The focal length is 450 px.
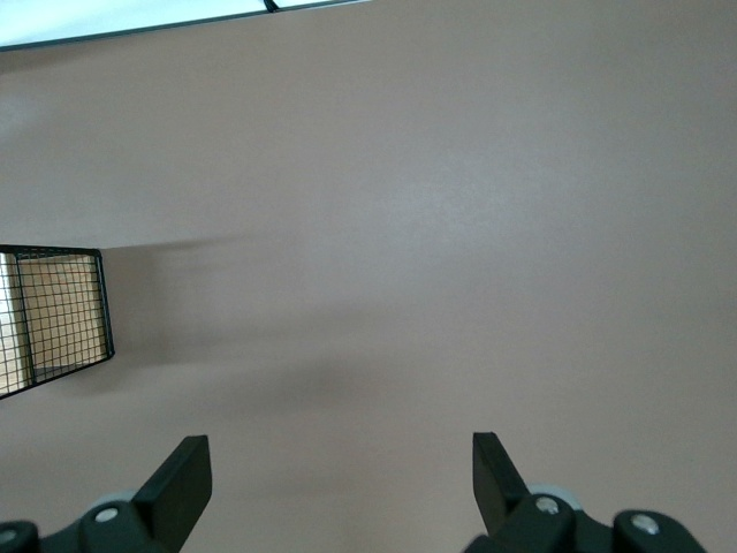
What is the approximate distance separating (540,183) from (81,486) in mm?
789

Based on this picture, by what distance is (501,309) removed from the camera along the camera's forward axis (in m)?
0.611

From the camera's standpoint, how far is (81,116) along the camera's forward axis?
62.0 cm

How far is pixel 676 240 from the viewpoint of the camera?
597 mm

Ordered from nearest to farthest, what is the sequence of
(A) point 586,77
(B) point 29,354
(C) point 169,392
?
(B) point 29,354, (A) point 586,77, (C) point 169,392

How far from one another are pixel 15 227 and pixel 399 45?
1.963 feet

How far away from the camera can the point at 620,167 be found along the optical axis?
1.949ft

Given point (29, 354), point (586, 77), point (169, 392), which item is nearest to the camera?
point (29, 354)

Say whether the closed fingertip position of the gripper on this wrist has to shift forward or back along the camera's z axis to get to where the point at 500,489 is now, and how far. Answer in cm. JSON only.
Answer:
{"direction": "back", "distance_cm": 4.8}

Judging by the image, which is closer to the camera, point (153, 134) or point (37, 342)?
point (37, 342)

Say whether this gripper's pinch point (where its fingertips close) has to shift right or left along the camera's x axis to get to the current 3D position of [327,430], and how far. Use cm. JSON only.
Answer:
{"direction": "left", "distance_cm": 5.1}

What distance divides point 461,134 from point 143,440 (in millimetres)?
626

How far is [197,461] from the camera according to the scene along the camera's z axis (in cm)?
13.8

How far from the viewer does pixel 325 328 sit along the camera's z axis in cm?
62.2

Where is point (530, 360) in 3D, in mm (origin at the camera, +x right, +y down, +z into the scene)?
(219, 113, 613)

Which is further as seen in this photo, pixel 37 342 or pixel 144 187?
pixel 144 187

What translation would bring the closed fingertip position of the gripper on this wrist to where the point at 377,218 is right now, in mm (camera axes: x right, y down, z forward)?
(19, -142, 447)

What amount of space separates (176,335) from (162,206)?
183mm

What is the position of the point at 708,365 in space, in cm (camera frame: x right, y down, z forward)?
(46.2, 12.0, 60.4)

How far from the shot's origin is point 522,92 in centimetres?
59.4

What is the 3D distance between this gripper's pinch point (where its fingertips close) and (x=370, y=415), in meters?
0.482

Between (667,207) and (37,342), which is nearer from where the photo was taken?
(37,342)

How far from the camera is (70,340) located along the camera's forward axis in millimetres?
564

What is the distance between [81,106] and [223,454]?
532mm

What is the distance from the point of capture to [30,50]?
0.618m

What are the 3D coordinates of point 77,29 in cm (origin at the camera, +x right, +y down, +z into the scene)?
(-40.3, -34.1, 60.6)

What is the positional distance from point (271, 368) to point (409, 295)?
0.220m
